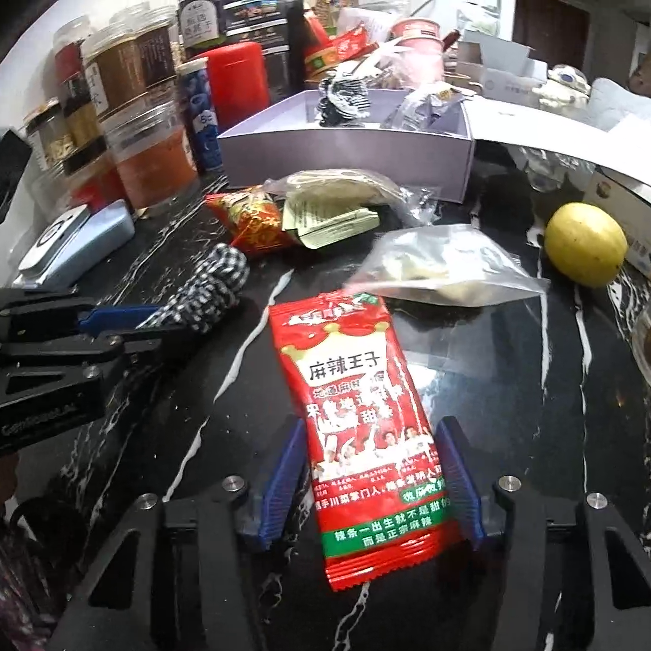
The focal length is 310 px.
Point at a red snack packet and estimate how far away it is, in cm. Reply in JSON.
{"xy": [382, 503], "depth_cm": 9.8}
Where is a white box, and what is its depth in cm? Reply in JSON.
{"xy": [610, 191], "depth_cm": 17.9}
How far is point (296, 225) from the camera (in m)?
0.175
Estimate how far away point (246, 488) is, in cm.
7.2
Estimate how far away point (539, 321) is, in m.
0.161
